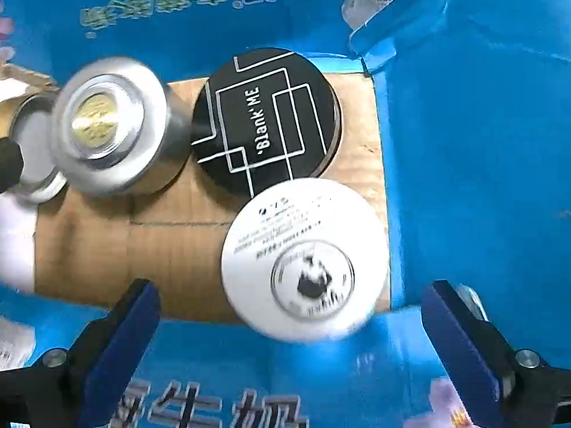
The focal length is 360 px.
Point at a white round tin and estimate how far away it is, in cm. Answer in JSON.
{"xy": [307, 251], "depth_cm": 14.0}
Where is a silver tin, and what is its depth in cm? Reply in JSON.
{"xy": [120, 126], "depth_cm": 14.7}
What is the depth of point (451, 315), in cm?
8.6
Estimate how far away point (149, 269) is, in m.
0.191
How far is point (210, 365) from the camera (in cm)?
15.1
